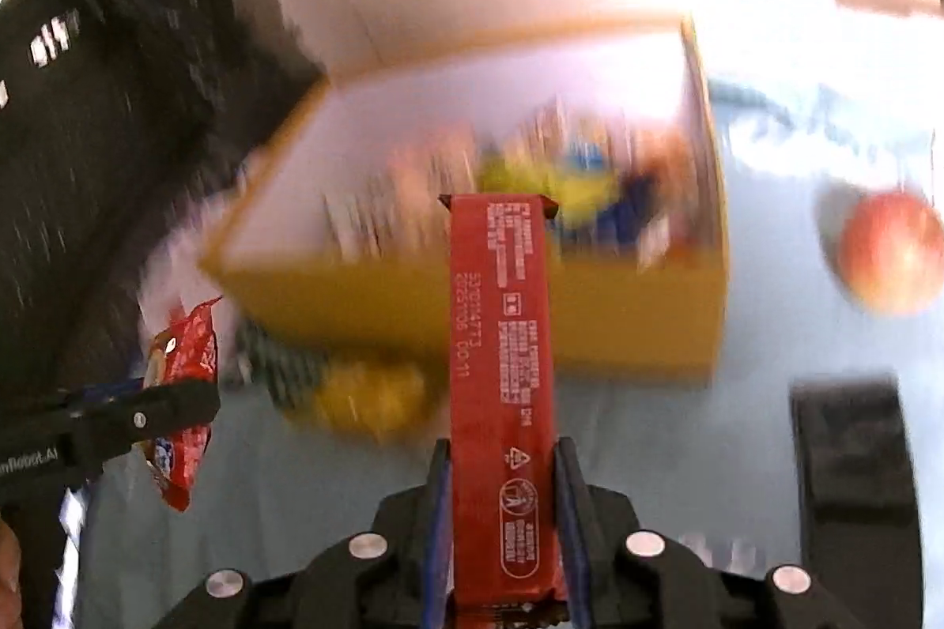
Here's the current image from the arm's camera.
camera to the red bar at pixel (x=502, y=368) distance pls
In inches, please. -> 4.4 inches
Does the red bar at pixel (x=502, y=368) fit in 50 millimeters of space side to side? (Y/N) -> Y
